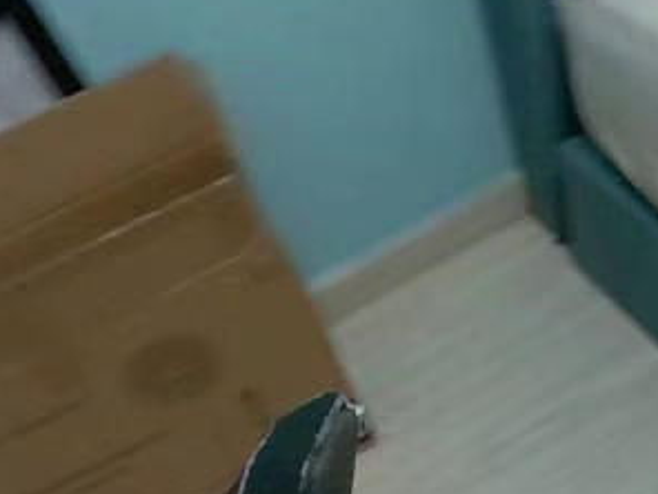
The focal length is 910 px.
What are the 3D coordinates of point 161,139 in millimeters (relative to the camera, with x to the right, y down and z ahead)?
(-162, -105, 938)

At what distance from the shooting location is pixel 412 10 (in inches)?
38.96

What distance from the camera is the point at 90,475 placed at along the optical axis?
3.044 feet

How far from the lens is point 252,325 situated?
0.87 metres

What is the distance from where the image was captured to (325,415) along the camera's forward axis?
9.8 cm

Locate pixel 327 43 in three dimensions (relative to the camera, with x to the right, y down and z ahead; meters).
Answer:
(0.001, -0.211, 0.975)

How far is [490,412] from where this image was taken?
3.385 feet

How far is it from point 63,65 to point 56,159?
8.9 cm

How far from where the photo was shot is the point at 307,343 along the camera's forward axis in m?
0.91

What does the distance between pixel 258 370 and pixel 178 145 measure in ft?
0.78

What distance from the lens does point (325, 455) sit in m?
0.09

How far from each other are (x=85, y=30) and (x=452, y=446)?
0.57 m

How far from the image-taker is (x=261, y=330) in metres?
0.87

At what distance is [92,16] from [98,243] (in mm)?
231

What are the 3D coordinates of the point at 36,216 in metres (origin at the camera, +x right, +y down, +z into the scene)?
(-0.284, -0.027, 0.946)

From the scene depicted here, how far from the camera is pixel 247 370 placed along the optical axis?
0.90 metres
